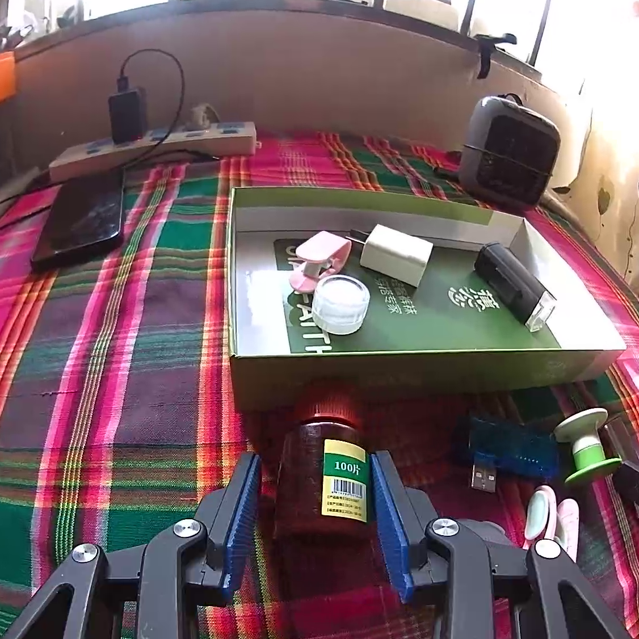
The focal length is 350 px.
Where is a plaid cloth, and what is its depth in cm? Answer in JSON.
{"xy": [86, 383], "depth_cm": 14.3}
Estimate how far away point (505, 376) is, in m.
0.15
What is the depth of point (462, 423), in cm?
14.0
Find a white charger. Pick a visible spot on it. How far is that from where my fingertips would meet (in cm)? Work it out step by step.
Where the fingertips would meet: pixel (311, 462), depth ≈ 13.1 cm
White charger: pixel (395, 255), depth ≈ 19.5 cm
Forward = object depth - fingertip depth = 19.5 - 13.1 = 6.4 cm
Right of the fingertips ≈ 5.0 cm
Down from the fingertips ≈ -10.3 cm
Distance = sqrt(forward^2 + right^2 + down^2) = sqrt(6.4^2 + 5.0^2 + (-10.3)^2) = 13.1 cm
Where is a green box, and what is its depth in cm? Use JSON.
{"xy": [427, 369], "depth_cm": 13.5}
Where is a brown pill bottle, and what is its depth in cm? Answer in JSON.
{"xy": [322, 474], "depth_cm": 10.2}
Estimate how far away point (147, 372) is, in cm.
15.1
